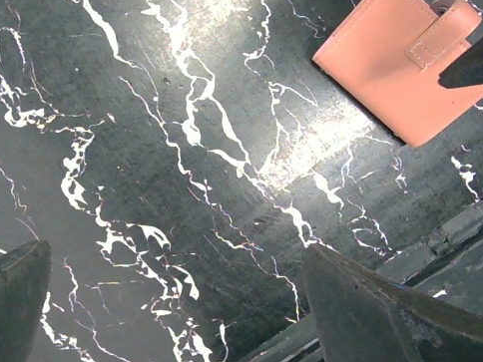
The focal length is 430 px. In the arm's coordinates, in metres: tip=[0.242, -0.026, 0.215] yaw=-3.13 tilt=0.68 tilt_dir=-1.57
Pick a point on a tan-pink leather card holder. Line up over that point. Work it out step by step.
Tan-pink leather card holder: at (395, 43)
Going straight down, the gripper lands at: (175, 173)
Offset right in the picture ≈ 0.149 m
Offset up in the picture ≈ 0.094 m
Picture right, in the arm's axes = (cos(yaw), sin(yaw)) = (cos(-3.13), sin(-3.13)) = (-1.000, -0.012)
Picture up, in the arm's axes = (-sin(yaw), cos(yaw)) = (0.012, -1.000)
Move = offset right × picture right + offset up × picture up = 0.149 × (-1.000, -0.012) + 0.094 × (0.012, -1.000) = (-0.148, -0.096) m
New position = tip + move = (0.242, -0.026) + (-0.148, -0.096) = (0.094, -0.122) m
Distance to move = √((-0.148)² + (-0.096)²) = 0.176 m
Lined up to begin with (within 0.02 m)? 0.176 ≥ 0.02, so no
